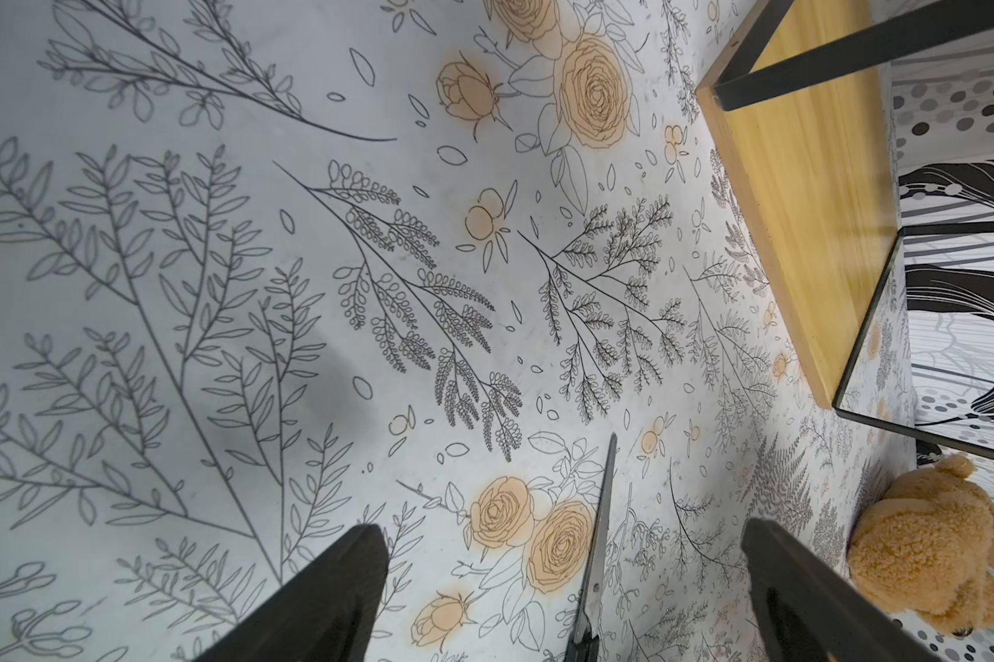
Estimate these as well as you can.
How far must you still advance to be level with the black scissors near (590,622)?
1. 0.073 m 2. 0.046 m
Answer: 2
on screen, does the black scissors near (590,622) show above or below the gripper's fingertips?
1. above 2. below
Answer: 2
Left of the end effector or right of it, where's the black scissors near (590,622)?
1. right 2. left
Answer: 1
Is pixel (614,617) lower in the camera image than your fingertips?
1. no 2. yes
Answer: 2
